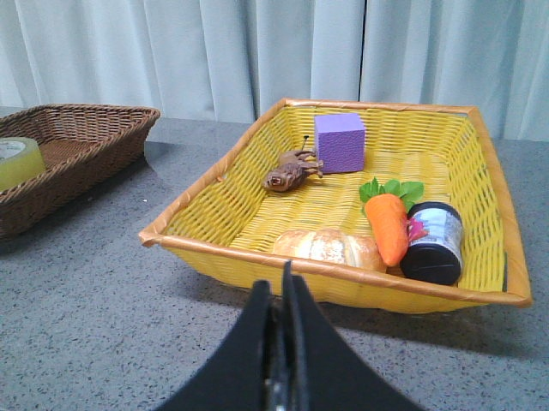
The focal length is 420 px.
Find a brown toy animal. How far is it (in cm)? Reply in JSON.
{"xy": [294, 169], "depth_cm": 52.3}
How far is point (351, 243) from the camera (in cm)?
34.2
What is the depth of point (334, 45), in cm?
70.3
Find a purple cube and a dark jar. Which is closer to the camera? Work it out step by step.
Purple cube: at (340, 133), depth ≈ 53.6 cm
Dark jar: at (431, 260), depth ≈ 34.6 cm
Depths: 34.6 < 53.6
Closer to the camera: dark jar
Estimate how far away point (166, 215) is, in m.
0.376
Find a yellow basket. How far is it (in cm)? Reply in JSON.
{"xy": [224, 224], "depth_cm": 44.2}
